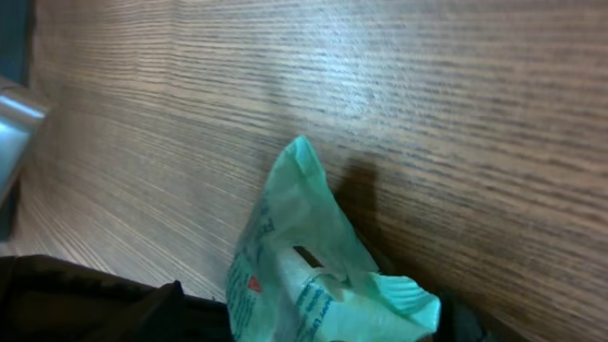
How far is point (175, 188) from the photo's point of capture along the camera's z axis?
0.20 metres

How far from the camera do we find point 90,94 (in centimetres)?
27.7

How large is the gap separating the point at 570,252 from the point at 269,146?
0.11m

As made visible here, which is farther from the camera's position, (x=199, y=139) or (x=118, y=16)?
(x=118, y=16)

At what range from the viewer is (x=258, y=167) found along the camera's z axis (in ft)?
0.53

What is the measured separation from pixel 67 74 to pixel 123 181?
0.458 feet

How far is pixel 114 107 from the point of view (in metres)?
0.25

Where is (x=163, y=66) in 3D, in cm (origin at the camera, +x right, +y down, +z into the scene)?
(-8.4, -6.2, 21.1)

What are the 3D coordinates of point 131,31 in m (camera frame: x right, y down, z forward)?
(-0.115, -0.093, 0.236)

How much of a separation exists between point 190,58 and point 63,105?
0.19 m

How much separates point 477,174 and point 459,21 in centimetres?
4.7

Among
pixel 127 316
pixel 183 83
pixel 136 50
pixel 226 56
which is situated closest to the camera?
pixel 127 316

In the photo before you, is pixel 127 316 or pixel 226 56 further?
pixel 226 56

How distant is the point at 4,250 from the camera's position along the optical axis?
426mm

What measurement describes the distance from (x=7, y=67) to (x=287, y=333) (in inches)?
17.45

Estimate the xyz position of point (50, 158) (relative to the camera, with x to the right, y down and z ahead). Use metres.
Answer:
(-0.236, -0.011, 0.329)

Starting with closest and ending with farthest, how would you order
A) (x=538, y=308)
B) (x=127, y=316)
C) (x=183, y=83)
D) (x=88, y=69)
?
(x=127, y=316), (x=538, y=308), (x=183, y=83), (x=88, y=69)

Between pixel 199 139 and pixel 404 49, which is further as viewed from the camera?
pixel 199 139

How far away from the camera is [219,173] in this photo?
17.8 cm

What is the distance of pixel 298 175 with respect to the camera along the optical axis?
0.12 m

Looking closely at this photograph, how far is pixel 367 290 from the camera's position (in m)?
0.10

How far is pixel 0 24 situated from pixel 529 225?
48.6cm

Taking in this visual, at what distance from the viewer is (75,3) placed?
0.29 metres
